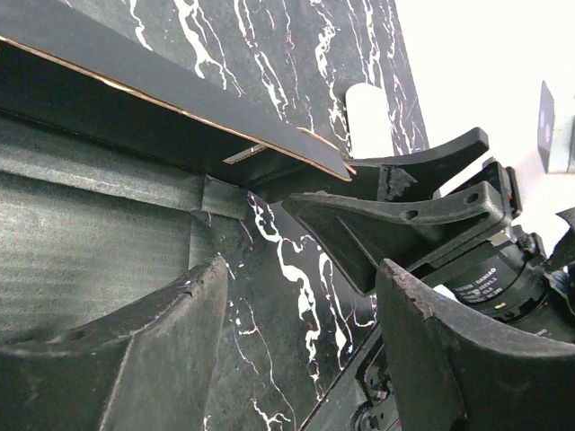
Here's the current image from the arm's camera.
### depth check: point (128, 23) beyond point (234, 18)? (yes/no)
no

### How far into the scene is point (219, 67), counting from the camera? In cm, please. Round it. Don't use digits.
twenty-seven centimetres

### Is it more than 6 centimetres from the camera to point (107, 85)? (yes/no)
yes

